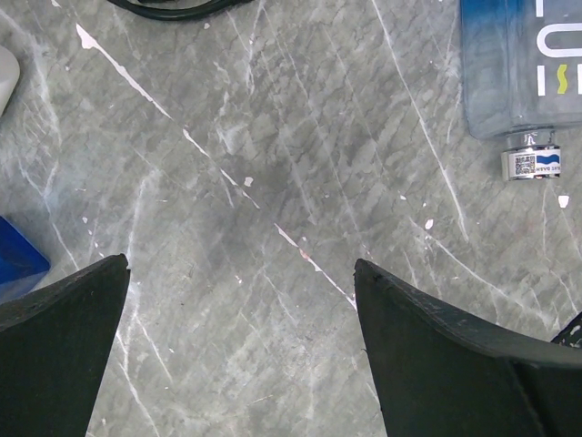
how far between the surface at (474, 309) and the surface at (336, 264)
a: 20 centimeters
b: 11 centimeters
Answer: b
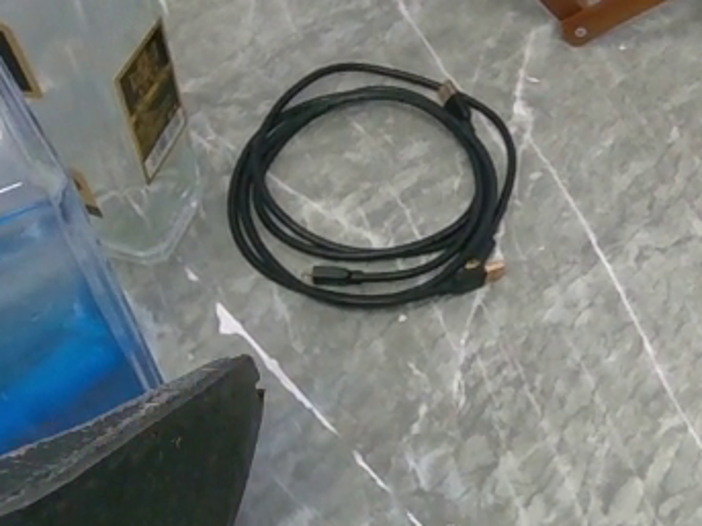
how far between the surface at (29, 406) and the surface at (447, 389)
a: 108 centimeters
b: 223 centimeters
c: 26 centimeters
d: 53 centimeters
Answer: c
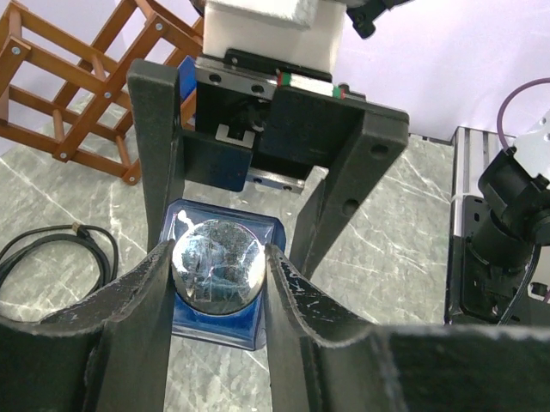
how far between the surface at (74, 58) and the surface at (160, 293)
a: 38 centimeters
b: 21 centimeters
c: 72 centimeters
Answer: c
